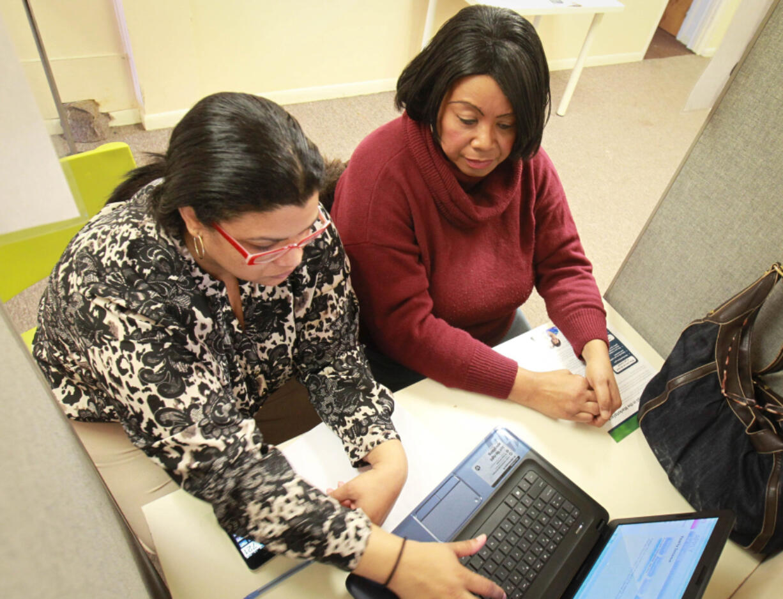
The physical length of the black beaded bracelet at pixel (396, 562) comes to roughly 6.5 centimeters.
The width of the white paper at pixel (336, 466) is 17.5 centimeters.
Looking at the red eyeglasses at pixel (281, 250) and the woman in red sweater at pixel (470, 225), the one further back is the woman in red sweater.
The camera's distance to the white paper at pixel (336, 466) comes out to 101.6 centimeters.
